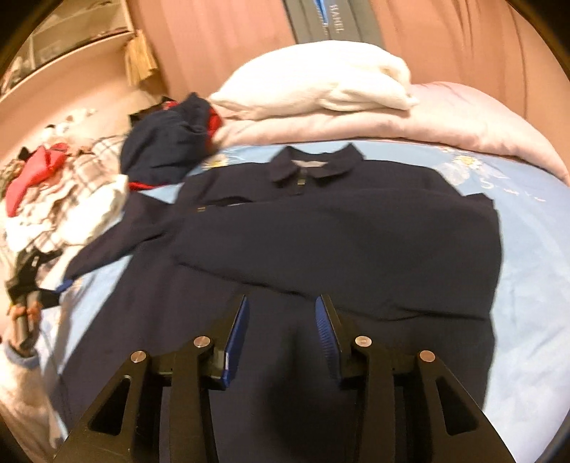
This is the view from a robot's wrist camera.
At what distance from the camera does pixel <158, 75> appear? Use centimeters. 86.4 centimetres
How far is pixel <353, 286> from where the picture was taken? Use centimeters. 17.9 centimetres
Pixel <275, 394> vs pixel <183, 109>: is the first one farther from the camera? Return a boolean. False
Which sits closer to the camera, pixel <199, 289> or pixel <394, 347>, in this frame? Pixel <394, 347>
